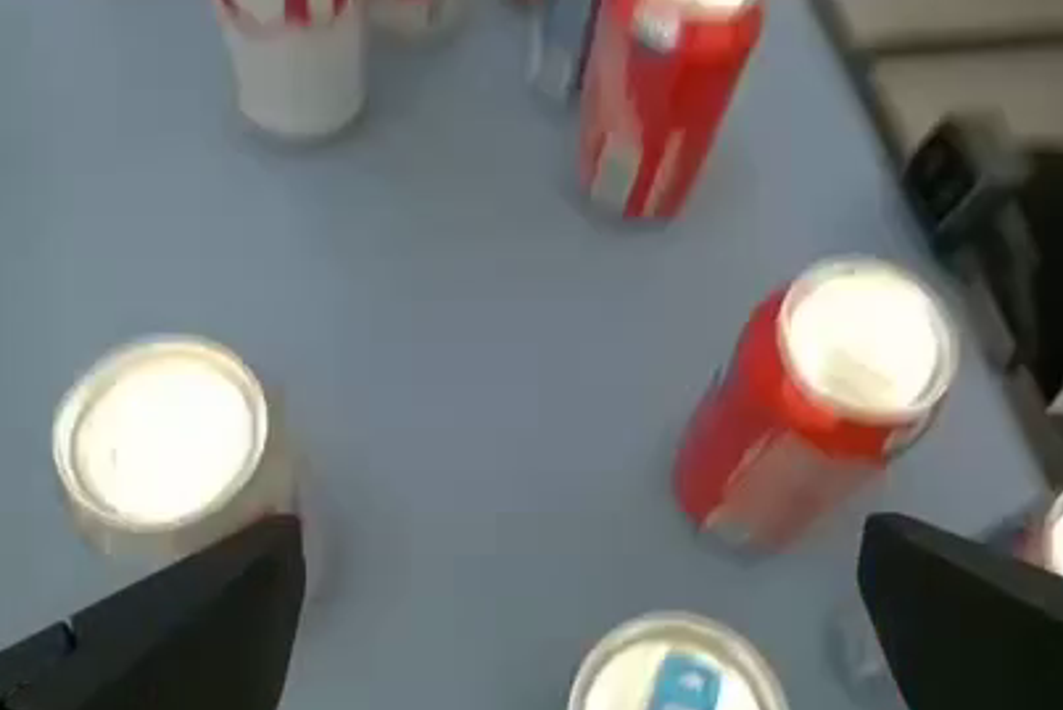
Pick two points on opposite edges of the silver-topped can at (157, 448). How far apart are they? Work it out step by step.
True span ≈ 5.6 cm
Opposite edges: (60, 487), (271, 403)
Apparent span = √((271 - 60)² + (487 - 403)²) = 227 px
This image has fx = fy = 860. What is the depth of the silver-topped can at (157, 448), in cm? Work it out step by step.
Depth = focal length × true span / apparent span = 860 × 5.6 / 227 = 21.2 cm
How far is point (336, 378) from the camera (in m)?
0.37
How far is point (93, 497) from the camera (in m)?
0.21
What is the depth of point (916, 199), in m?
0.44
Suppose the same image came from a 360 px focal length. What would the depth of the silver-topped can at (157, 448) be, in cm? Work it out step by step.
Depth = focal length × true span / apparent span = 360 × 5.6 / 227 = 8.9 cm
